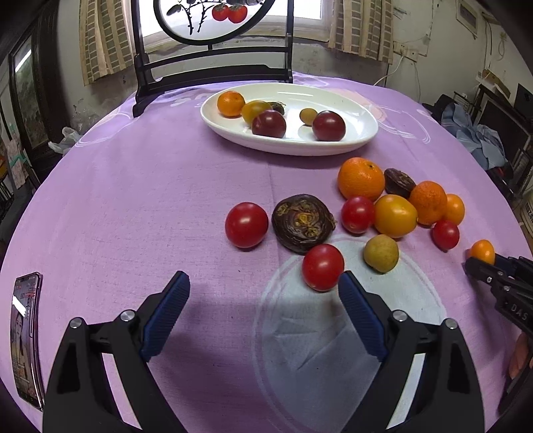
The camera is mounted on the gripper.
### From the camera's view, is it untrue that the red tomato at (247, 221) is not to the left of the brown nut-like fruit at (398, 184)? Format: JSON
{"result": "yes"}

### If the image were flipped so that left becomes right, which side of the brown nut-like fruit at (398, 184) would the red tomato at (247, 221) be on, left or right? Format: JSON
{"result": "right"}

